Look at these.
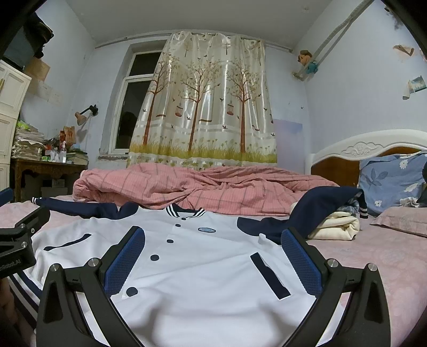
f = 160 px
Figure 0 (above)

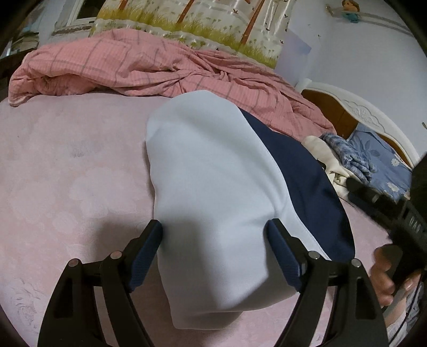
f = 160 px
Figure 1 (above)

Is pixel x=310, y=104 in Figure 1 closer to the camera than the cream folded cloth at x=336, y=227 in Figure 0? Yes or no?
No.

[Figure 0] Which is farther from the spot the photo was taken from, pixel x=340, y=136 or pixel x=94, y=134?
pixel x=94, y=134

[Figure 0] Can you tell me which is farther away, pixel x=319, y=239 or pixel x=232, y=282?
pixel x=319, y=239

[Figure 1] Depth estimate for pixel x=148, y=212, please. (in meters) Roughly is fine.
0.16

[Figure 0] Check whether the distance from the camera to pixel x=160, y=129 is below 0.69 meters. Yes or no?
No.

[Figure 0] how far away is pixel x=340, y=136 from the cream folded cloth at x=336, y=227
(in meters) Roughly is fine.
1.15

